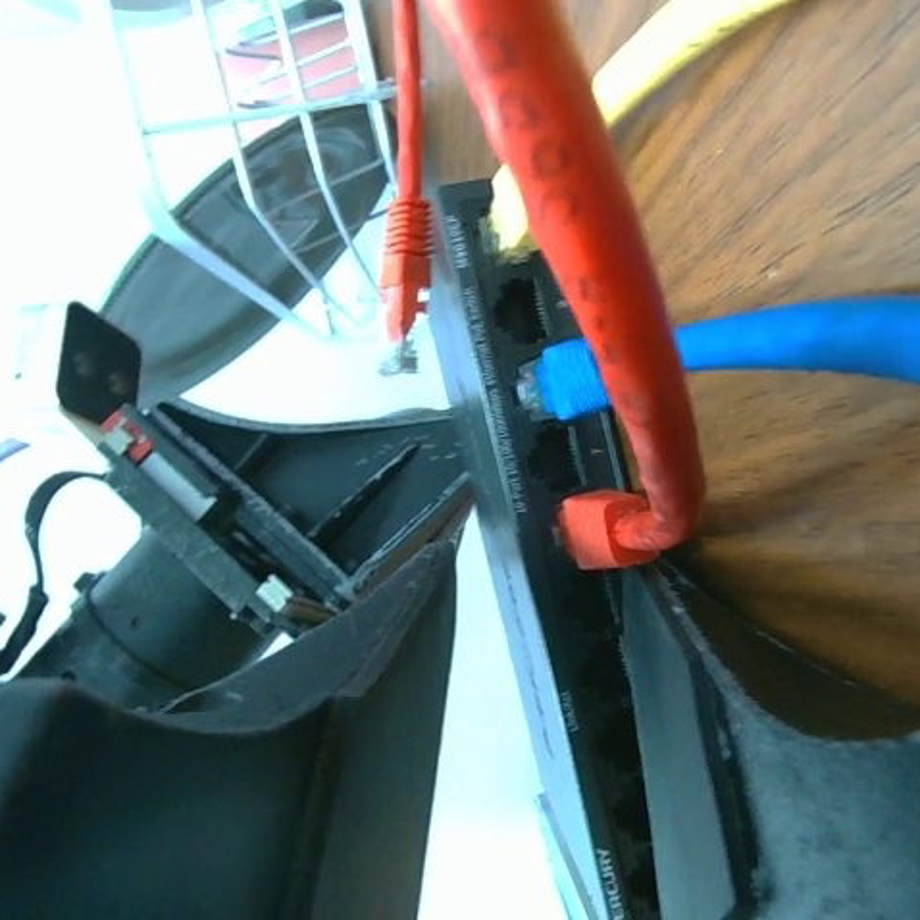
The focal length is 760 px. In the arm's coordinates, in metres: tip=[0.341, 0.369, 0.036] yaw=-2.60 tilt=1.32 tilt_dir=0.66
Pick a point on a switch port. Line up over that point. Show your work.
Switch port: at (597, 653)
Where the gripper would land: (537, 561)
Error right in the picture ~ 0.017 m
Error up in the picture ~ -0.010 m
Picture right, in the arm's axes = (cos(yaw), sin(yaw)) = (cos(-2.60), sin(-2.60)) = (-0.857, -0.516)
Picture up, in the arm's axes = (-sin(yaw), cos(yaw)) = (0.516, -0.857)
Move = error right * picture right + error up * picture up = 0.017 * (-0.857, -0.516) + (-0.010) * (0.516, -0.857) = (-0.020, 0.000) m
Goal = tip + move = (0.341, 0.369) + (-0.020, 0.000) = (0.321, 0.369) m
Length of the move = sqrt((-0.020)**2 + 0.000**2) = 0.02000 m
Lined up to begin with (within 0.02 m)? 0.02000 >= 0.02, so no
